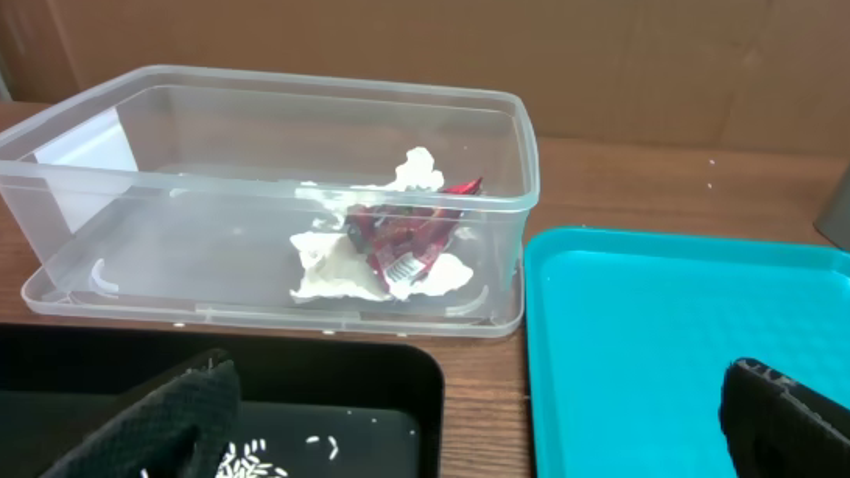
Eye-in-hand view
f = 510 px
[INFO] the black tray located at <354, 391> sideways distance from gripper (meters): left: 0.068
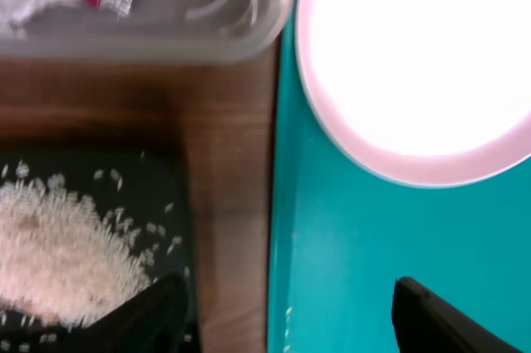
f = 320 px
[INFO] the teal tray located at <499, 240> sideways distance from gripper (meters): right: 0.165
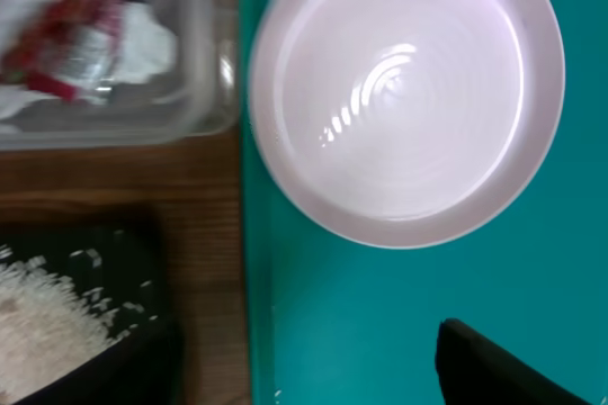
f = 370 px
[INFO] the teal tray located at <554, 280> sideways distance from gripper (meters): right: 0.181
